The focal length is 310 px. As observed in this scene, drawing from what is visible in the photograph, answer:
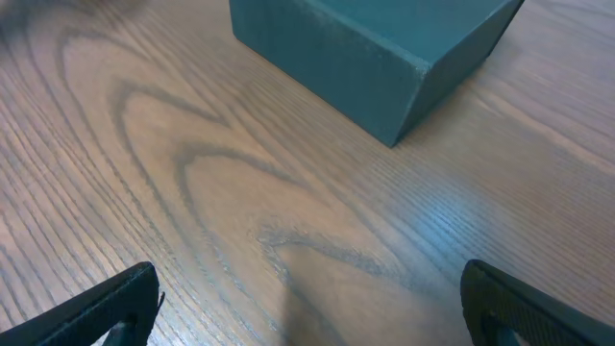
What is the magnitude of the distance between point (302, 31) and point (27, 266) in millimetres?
246

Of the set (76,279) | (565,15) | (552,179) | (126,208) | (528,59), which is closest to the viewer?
(76,279)

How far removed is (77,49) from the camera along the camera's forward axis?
0.988ft

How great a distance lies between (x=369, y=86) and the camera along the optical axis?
0.763ft

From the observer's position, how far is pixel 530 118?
0.28 m

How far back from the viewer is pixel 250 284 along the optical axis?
0.19m

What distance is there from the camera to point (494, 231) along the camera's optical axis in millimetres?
219

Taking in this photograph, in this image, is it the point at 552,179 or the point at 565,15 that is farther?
the point at 565,15

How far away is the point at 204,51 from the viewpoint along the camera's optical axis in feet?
1.02

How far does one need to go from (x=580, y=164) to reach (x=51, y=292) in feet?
1.29

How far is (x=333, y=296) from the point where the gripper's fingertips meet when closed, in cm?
10.5

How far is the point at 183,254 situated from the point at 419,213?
0.537ft

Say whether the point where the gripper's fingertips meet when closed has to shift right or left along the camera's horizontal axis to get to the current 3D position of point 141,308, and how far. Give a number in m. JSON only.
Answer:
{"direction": "left", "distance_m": 0.048}

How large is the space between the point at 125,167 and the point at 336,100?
0.18m

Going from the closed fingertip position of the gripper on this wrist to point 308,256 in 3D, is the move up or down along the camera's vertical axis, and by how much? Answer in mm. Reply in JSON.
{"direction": "down", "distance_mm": 20}

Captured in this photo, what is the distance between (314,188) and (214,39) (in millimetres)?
201

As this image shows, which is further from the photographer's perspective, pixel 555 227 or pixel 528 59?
pixel 528 59

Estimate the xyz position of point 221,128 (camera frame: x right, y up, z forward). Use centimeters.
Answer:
(-6.8, 3.6, 25.6)

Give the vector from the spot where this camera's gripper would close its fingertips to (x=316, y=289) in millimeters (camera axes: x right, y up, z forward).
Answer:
(8, -38, 96)

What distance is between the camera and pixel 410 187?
0.23m

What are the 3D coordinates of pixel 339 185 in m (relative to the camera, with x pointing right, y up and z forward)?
(0.026, -0.010, 0.233)

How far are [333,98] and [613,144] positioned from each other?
24.9 cm

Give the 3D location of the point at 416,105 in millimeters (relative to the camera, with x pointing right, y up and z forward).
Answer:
(81, 48, 224)

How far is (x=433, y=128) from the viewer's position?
0.884 ft

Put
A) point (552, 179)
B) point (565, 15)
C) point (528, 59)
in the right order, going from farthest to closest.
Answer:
point (565, 15) → point (528, 59) → point (552, 179)

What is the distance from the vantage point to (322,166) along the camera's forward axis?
0.791 ft
